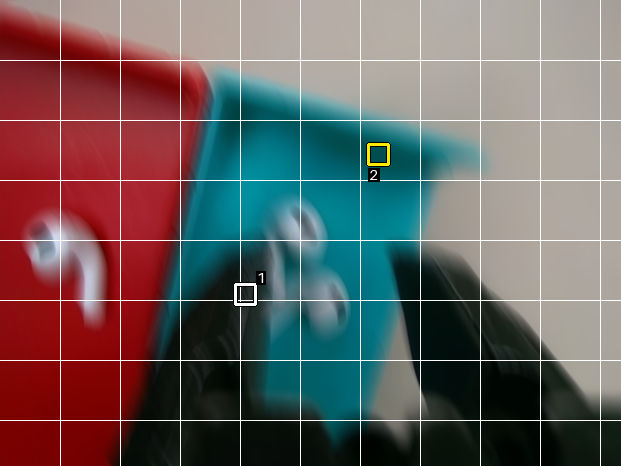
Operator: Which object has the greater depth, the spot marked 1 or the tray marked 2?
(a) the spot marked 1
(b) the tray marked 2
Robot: b
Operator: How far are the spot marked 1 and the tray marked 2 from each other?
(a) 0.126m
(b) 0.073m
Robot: b
